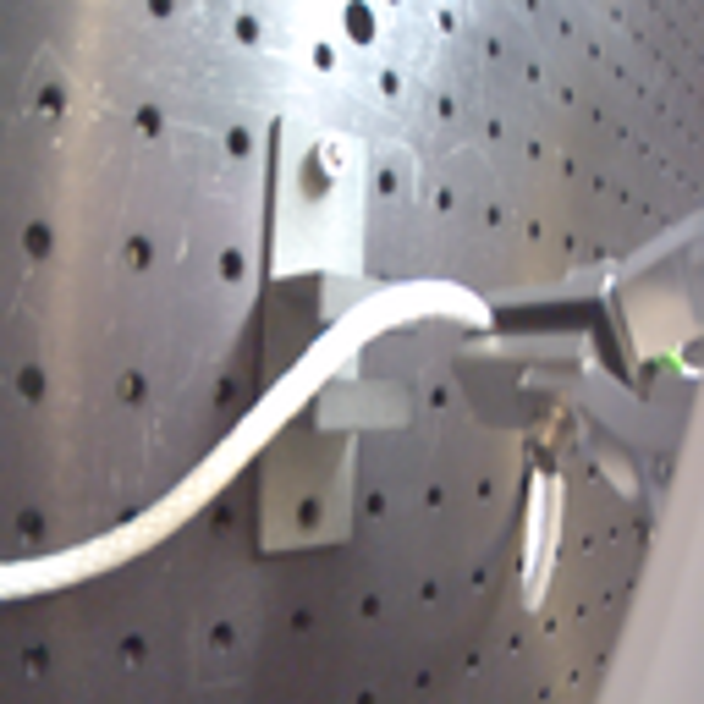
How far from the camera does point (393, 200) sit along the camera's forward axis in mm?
179

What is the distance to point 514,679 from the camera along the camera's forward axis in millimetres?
221

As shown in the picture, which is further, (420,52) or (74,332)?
(420,52)

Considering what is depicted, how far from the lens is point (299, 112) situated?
0.158 meters

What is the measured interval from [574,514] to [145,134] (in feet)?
0.677

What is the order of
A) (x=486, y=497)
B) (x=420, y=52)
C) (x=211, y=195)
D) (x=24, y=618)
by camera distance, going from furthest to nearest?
(x=486, y=497) → (x=420, y=52) → (x=211, y=195) → (x=24, y=618)

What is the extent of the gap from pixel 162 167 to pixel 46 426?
0.055m

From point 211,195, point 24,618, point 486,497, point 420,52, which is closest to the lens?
point 24,618

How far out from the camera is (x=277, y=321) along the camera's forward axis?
0.149 m

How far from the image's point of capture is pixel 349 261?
6.49 inches

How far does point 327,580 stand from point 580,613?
0.151m

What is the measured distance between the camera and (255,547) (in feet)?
0.497

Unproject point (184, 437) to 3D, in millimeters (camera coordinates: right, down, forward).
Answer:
(-43, 15, 140)

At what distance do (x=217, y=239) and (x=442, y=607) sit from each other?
0.398 feet

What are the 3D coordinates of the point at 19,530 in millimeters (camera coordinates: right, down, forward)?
(-79, 31, 117)

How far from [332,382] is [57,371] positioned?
6.4 centimetres

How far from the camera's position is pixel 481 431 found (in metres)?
0.203

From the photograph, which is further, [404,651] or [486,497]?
[486,497]

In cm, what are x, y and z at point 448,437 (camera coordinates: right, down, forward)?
(3.1, 2.1, 19.4)

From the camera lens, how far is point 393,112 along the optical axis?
0.583ft

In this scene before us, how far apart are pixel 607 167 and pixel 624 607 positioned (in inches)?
6.79

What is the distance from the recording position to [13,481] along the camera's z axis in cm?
11.5
